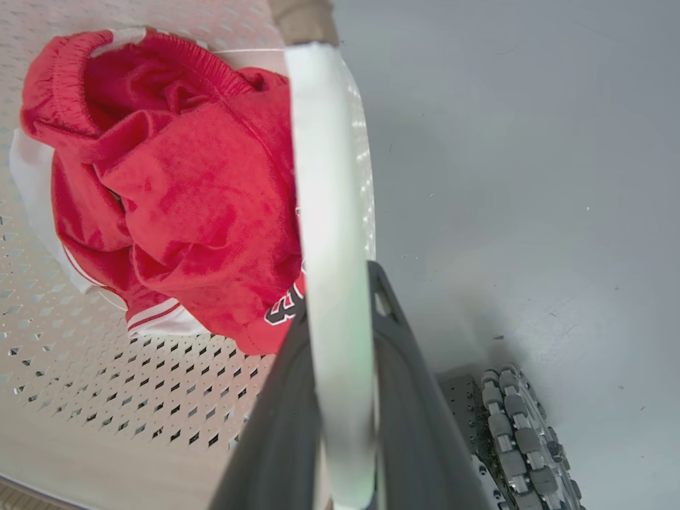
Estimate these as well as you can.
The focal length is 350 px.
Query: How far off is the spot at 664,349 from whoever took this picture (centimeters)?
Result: 42.3 cm
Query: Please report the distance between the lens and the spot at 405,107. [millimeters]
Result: 433 mm
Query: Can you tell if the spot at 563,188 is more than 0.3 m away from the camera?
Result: Yes
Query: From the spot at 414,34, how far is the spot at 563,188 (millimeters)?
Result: 254 mm
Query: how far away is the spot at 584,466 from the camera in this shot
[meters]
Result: 0.493 m
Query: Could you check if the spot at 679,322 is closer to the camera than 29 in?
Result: Yes
